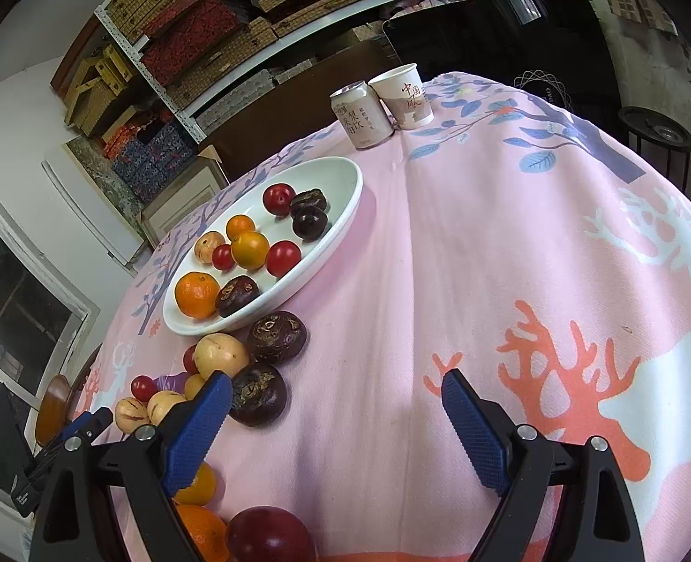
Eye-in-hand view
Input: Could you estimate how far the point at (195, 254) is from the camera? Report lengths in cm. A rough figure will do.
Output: About 34 cm.
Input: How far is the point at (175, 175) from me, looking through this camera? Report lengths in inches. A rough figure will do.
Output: It's about 50 in away.
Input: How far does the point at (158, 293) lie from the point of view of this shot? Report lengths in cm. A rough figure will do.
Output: The camera is 43 cm from the point at (158, 293).
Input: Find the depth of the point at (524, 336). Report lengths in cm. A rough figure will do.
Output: It's 12 cm away.
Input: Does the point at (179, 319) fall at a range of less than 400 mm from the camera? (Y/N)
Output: Y
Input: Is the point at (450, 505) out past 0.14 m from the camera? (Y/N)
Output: N
